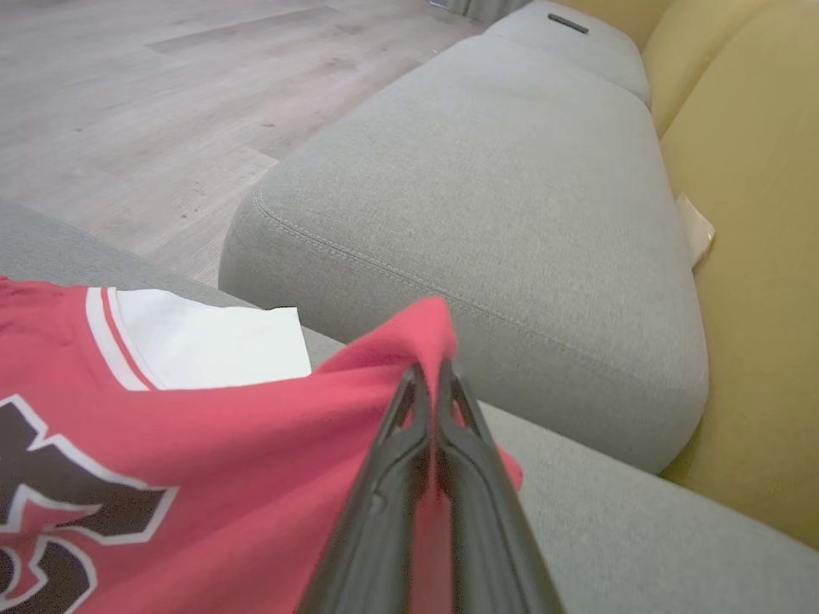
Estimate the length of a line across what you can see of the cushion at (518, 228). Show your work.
Physical size ≈ 50.7 cm
Edges: (310, 140), (696, 304)
Apparent size = √((696 − 310)² + (304 − 140)²) = 419 px
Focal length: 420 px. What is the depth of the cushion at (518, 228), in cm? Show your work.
Depth = focal length × physical size / apparent size = 420 × 50.7 / 419 = 50.8 cm
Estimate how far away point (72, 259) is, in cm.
29.0
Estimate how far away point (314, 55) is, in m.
1.62
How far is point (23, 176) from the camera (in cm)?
81.9
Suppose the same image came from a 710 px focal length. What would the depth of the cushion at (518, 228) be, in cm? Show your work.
Depth = focal length × physical size / apparent size = 710 × 50.7 / 419 = 85.9 cm
